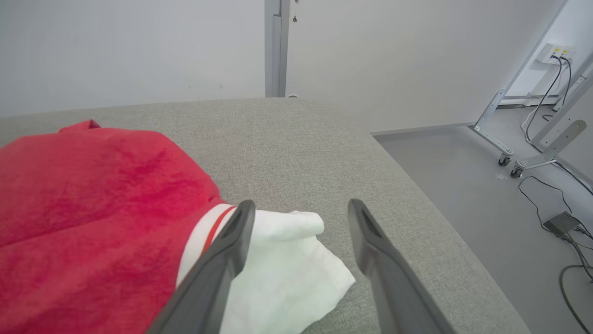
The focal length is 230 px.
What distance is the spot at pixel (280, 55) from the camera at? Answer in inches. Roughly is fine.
roughly 20 in
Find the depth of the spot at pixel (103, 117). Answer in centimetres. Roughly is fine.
roughly 30 cm
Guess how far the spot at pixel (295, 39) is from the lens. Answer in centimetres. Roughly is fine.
roughly 51 cm
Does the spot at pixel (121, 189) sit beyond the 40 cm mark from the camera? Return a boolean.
false
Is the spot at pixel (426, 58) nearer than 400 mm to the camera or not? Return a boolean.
false
